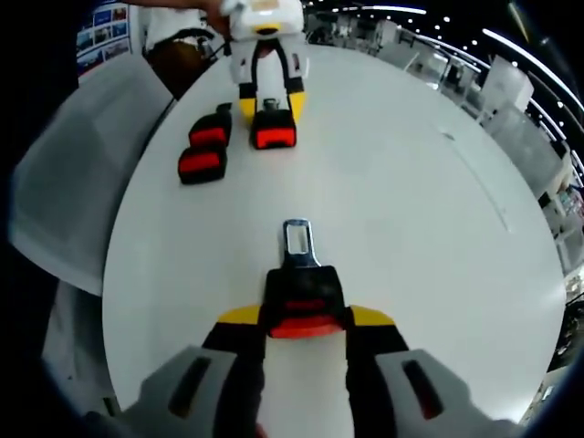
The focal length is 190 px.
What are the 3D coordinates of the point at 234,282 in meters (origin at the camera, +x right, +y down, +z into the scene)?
(-0.049, 0.045, 0.136)

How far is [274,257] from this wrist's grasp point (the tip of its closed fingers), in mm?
48

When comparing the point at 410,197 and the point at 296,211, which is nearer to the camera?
the point at 296,211

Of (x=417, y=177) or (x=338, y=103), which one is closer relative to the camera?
(x=417, y=177)

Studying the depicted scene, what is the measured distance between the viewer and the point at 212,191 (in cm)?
18.1

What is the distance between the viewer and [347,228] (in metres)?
0.168

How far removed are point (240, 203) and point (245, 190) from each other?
0.017 m

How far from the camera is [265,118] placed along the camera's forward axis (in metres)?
0.207

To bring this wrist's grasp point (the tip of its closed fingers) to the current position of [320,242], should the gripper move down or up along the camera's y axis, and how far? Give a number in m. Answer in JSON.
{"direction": "up", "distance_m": 0.046}

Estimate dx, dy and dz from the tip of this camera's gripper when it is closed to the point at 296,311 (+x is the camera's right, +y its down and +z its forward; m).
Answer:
(-0.005, -0.009, -0.019)

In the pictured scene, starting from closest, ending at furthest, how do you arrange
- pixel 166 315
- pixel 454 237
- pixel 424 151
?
pixel 166 315 < pixel 454 237 < pixel 424 151

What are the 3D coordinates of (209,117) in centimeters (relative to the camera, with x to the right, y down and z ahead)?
(-11.7, -14.1, 20.8)

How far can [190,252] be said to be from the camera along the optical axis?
0.477ft

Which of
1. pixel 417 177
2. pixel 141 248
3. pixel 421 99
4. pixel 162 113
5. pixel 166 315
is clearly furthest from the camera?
pixel 421 99

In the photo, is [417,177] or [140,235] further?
[417,177]

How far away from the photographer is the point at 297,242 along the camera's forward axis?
0.156 m

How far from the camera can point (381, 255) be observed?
156 mm

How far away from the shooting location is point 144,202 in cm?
16.9

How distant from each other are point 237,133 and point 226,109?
0.305ft

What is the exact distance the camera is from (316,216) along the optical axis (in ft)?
0.565

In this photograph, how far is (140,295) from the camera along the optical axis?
118 mm

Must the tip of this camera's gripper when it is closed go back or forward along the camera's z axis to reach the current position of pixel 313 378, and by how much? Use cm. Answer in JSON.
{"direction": "back", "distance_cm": 2.3}

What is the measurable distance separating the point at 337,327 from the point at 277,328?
0.036 m

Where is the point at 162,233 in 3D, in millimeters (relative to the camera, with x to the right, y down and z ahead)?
(-129, 9, 152)

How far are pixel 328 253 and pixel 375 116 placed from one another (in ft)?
0.970

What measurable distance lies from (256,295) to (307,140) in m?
0.193

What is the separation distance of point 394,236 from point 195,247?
180 millimetres
